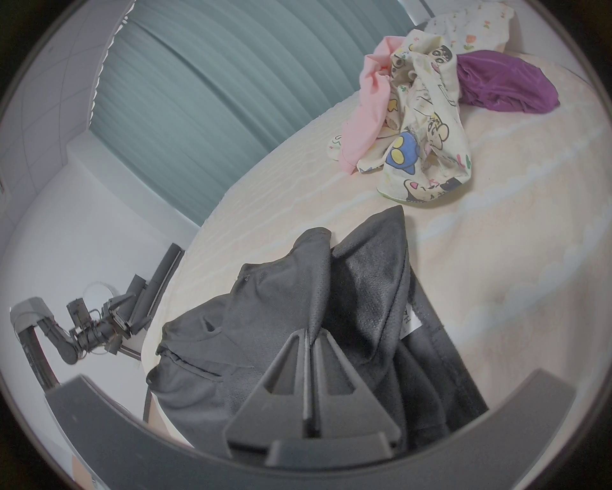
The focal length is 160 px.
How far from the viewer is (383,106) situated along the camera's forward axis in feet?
0.469

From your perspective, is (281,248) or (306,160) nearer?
(281,248)

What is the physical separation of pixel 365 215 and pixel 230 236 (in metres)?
0.380

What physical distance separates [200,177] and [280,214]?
199.9 centimetres

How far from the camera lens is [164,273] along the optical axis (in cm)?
170.7

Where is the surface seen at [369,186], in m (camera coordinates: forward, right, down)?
(0.183, 0.075, -0.069)

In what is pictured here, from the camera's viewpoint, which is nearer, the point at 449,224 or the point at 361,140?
the point at 449,224

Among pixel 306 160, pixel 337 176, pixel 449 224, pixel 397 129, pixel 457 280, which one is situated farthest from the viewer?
pixel 306 160

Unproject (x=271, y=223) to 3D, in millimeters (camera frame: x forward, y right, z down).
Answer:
(300, -63, -39)

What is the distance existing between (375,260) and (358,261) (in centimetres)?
1.5

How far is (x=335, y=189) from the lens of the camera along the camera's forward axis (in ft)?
0.745

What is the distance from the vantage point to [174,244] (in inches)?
76.43

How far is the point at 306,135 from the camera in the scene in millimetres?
633

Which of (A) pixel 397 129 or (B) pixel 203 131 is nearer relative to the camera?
(A) pixel 397 129

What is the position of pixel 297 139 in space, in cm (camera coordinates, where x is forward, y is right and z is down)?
(71.4, -4.2, -50.5)

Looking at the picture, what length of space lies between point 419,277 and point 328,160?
0.926 feet

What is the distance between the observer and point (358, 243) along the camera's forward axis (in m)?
0.131

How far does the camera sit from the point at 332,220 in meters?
0.192

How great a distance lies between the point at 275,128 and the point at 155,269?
2.233 m

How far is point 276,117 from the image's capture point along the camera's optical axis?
3.925 ft

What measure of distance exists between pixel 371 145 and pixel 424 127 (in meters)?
0.072

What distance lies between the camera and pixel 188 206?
6.687 ft

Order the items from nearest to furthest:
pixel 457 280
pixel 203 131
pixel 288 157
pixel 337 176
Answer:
pixel 457 280
pixel 337 176
pixel 288 157
pixel 203 131
